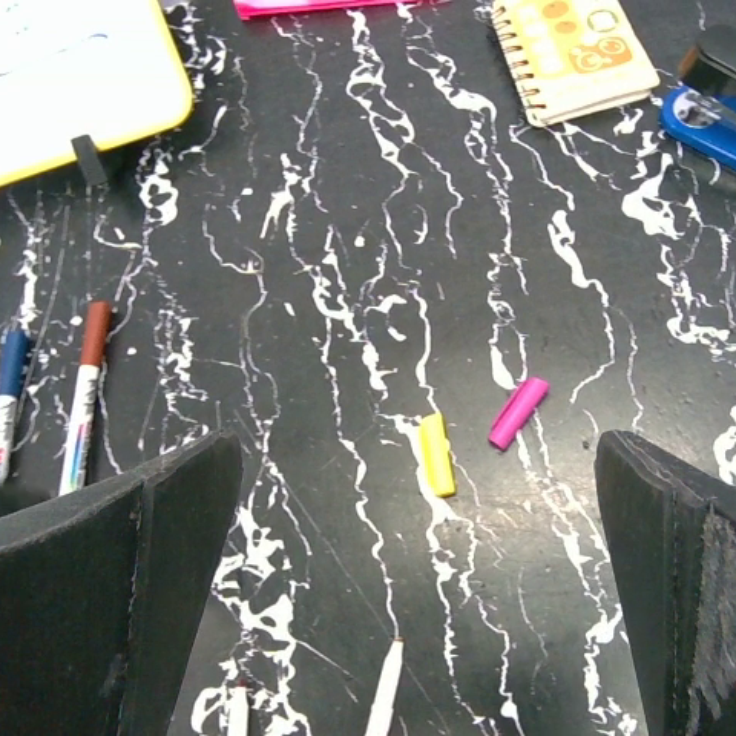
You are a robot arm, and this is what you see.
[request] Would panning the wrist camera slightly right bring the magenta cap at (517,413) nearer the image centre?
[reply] yes
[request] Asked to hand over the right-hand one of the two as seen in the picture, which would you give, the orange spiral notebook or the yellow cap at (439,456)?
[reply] the orange spiral notebook
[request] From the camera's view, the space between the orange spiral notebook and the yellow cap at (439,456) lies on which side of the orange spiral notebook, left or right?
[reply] left
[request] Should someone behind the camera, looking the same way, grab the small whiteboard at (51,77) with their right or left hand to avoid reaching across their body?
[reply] left
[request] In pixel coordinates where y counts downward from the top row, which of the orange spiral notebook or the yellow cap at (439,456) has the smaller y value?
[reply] the orange spiral notebook
